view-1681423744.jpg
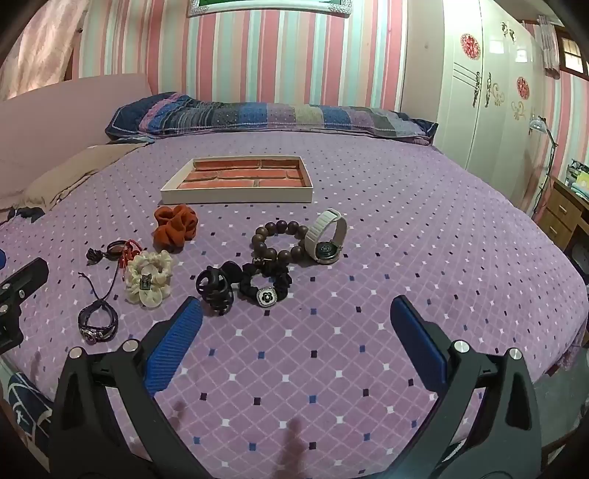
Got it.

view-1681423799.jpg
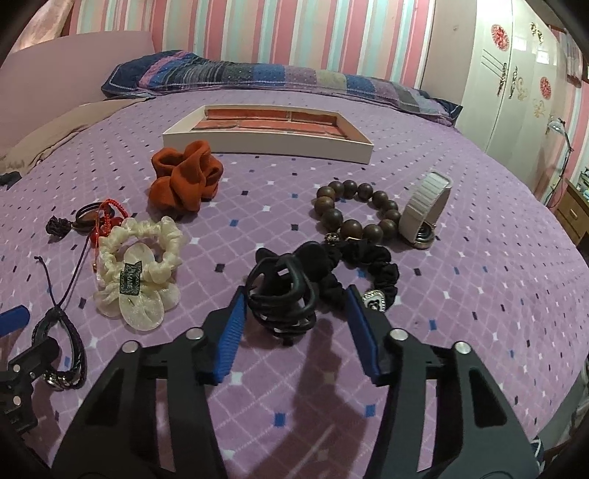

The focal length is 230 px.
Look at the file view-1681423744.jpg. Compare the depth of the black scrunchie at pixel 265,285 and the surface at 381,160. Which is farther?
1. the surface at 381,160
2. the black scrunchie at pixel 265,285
1.
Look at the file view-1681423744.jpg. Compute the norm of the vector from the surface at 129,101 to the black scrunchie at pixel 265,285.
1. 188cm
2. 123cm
1.
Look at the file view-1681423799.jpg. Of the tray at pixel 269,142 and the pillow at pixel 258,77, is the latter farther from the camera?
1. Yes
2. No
1.
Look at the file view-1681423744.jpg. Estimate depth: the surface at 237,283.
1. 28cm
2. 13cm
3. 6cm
1.
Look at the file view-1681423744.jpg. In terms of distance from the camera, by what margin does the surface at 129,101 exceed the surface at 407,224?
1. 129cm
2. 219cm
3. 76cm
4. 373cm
3.
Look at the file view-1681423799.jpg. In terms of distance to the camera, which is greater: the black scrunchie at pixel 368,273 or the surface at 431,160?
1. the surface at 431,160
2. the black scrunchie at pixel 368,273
1.
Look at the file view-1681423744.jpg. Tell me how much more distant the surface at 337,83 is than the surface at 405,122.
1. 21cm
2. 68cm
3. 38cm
1.
